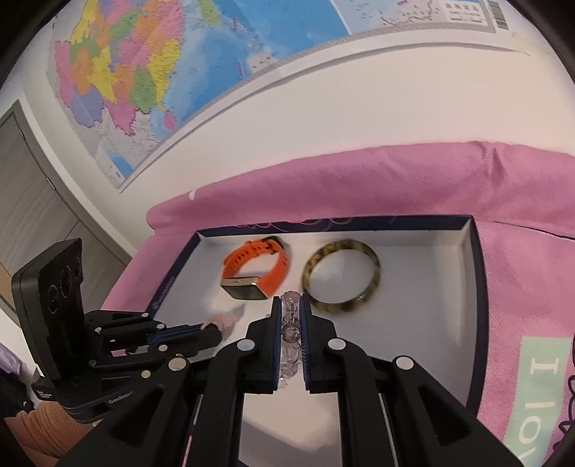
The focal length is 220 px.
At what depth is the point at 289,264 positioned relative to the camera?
195 mm

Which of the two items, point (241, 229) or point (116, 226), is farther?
point (116, 226)

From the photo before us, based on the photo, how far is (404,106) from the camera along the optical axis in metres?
0.146

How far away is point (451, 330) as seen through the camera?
100mm

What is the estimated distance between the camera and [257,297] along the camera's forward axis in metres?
0.183

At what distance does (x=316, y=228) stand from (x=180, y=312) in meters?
0.179

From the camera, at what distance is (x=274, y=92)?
18.6 centimetres

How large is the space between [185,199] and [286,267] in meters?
0.301

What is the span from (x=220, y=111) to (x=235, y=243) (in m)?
0.168

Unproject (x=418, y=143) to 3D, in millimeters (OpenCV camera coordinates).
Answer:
(123, -100, 166)

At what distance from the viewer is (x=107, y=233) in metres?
1.053

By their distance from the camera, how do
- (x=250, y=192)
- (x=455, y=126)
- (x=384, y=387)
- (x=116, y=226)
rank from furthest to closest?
(x=116, y=226)
(x=250, y=192)
(x=455, y=126)
(x=384, y=387)

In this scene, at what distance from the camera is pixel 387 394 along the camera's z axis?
0.202 feet

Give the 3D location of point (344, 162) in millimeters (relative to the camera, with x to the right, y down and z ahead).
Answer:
(57, -88, 206)

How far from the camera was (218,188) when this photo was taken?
1.067 ft

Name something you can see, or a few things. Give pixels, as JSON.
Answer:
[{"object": "orange smart band", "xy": [256, 273]}, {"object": "mottled brown bangle", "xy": [340, 276]}, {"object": "clear crystal bead bracelet", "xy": [290, 338]}, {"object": "map", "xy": [180, 72]}]

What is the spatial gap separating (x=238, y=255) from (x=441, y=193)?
210mm

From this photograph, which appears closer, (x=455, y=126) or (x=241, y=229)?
(x=455, y=126)
